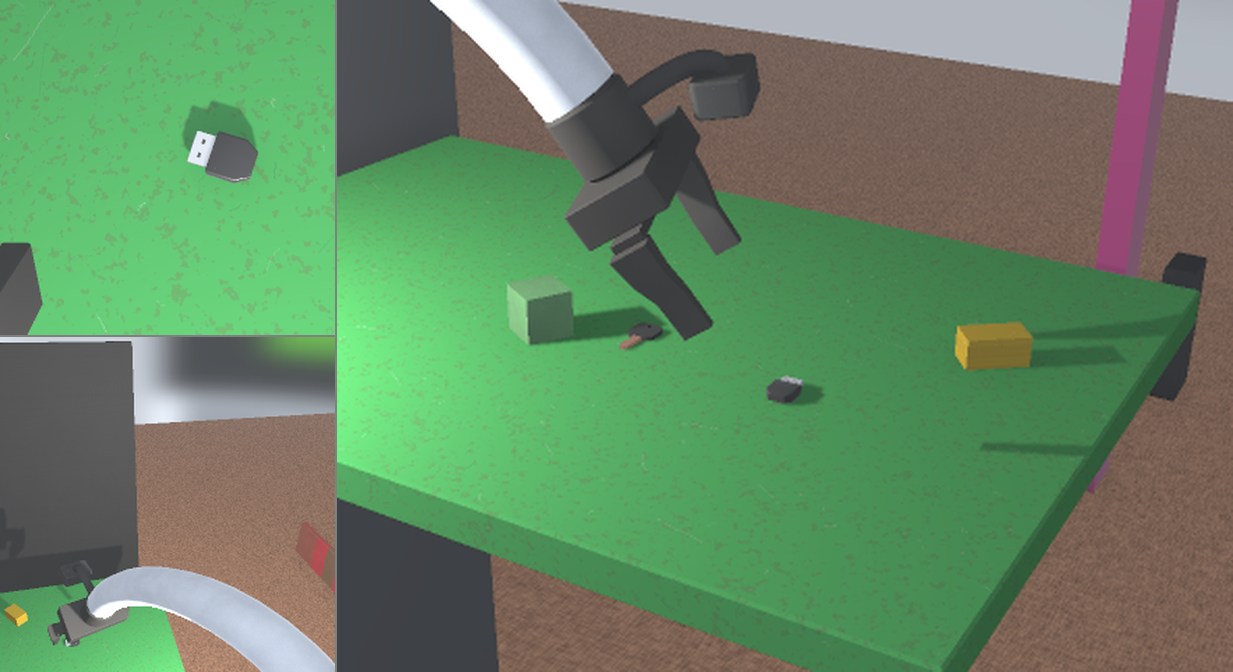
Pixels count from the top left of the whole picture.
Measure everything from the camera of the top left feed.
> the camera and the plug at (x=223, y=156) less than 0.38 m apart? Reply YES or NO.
YES
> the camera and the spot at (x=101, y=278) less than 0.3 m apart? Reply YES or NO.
YES
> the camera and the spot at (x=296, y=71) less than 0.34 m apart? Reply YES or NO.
YES
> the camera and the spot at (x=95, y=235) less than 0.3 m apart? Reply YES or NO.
YES
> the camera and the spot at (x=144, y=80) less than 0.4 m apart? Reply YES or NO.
YES
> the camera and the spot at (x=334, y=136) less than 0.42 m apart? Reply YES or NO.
YES
